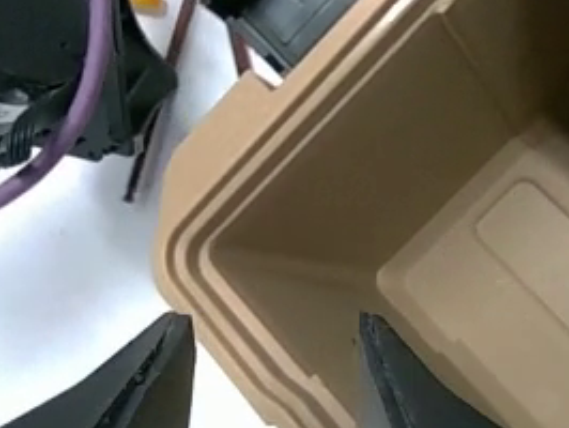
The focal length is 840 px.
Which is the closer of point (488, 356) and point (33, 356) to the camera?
point (488, 356)

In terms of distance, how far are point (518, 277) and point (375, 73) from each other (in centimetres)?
16.5

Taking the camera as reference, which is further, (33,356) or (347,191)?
(33,356)

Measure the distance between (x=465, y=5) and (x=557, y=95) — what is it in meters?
0.131

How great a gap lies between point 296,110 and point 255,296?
6.2 cm

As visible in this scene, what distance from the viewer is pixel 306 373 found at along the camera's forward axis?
25.7cm

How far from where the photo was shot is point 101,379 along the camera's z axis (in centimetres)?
11.0

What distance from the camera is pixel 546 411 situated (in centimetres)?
37.2

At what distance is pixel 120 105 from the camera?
0.388 m

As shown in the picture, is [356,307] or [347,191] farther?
[356,307]

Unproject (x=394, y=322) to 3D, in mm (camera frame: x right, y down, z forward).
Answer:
(52, 51, 389)

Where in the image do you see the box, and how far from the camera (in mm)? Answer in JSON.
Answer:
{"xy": [289, 195], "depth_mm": 287}

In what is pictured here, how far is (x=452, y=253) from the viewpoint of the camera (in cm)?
40.3

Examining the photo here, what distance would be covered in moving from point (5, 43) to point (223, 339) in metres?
0.114

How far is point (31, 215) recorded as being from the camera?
0.519m

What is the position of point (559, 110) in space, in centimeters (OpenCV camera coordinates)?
(12.8, -4.8, 38.7)

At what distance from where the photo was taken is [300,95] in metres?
0.260

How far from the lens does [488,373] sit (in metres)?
0.386
